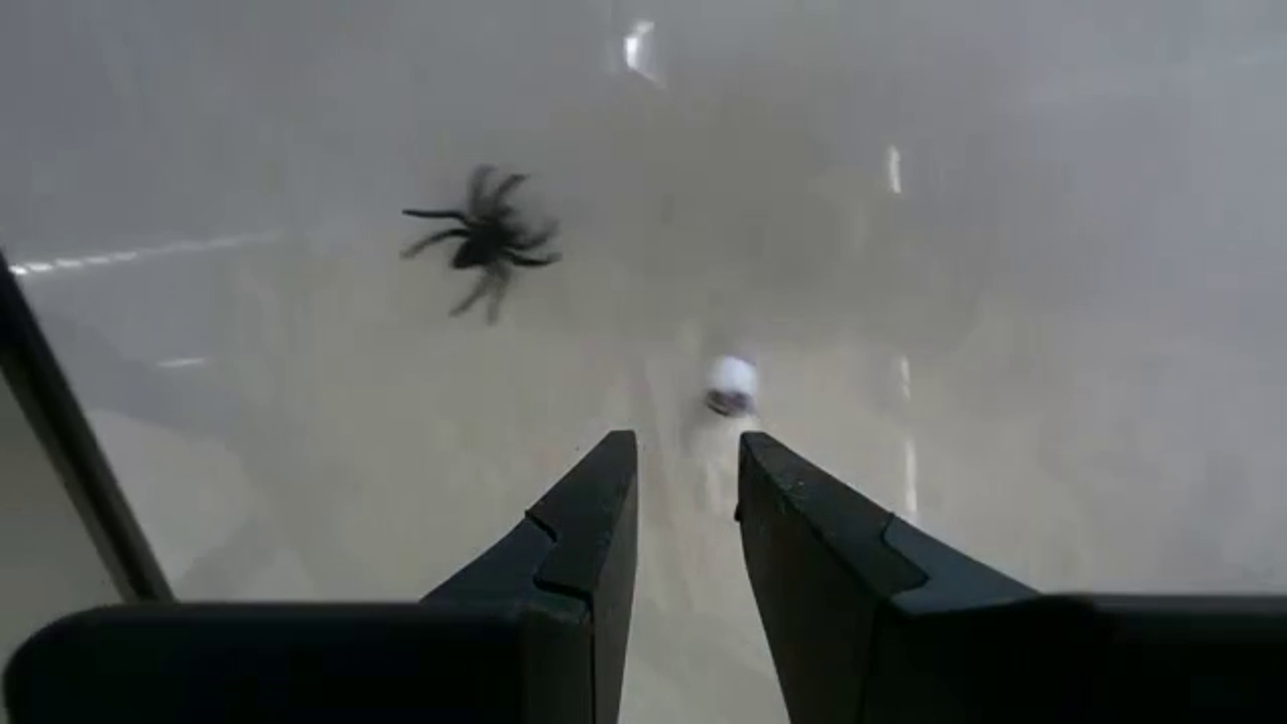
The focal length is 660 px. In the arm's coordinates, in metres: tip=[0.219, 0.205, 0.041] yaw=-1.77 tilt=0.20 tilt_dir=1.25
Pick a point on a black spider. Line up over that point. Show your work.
Black spider: pixel (497, 242)
Where the gripper would land: (722, 383)
Gap right in the image ≈ -0.049 m
Gap up in the image ≈ 0.030 m
Image right, in the arm's axes = (cos(yaw), sin(yaw)) = (cos(-1.77), sin(-1.77)) = (-0.198, -0.980)
Image up, in the arm's axes = (-sin(yaw), cos(yaw)) = (0.980, -0.198)
Move = gap right × image right + gap up × image up = -0.049 × (-0.198, -0.980) + 0.030 × (0.980, -0.198) = (0.039, 0.042) m
Goal = tip + move = (0.219, 0.205) + (0.039, 0.042) = (0.258, 0.247) m
Distance to move = √(0.039² + 0.042²) = 0.057 m
Lined up before moving (within 0.02 m)? 0.057 ≥ 0.02, so no
